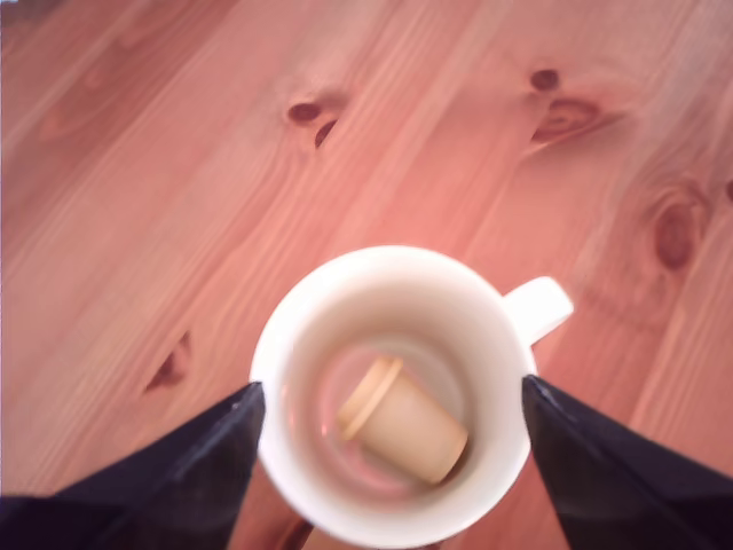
the coffee cup near [396, 397] camera distance (centimeters): 18
viewer distance to the point at [142, 34] (centimeters): 30
the point at [674, 52] observed depth (centimeters): 28
the point at [478, 87] range from camera (centimeters): 28
range to the point at [432, 180] (centimeters): 26
the point at [345, 331] distance from lens (centimeters): 19
